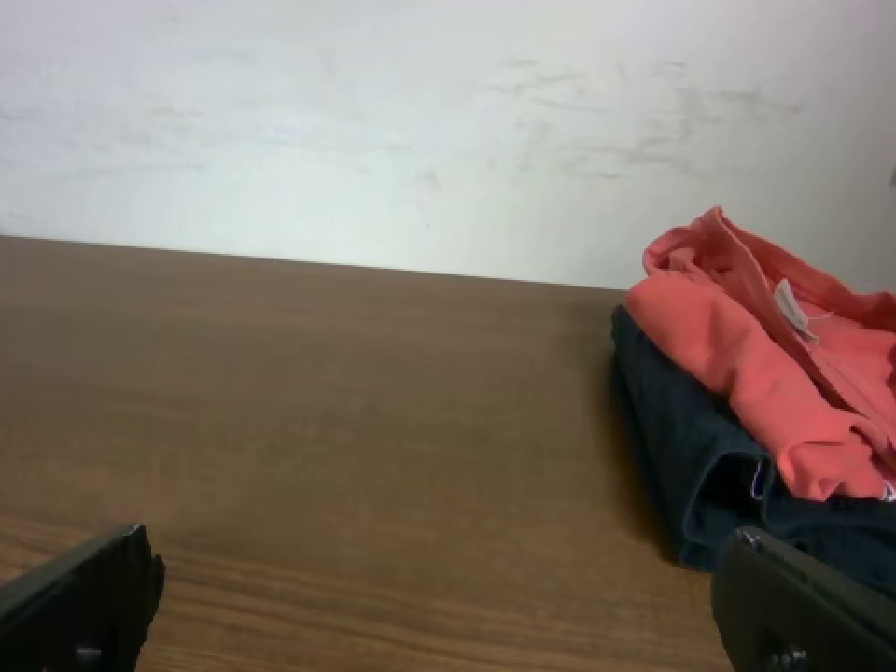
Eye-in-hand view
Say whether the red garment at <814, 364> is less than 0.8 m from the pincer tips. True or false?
true

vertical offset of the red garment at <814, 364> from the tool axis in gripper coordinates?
0.081 m down

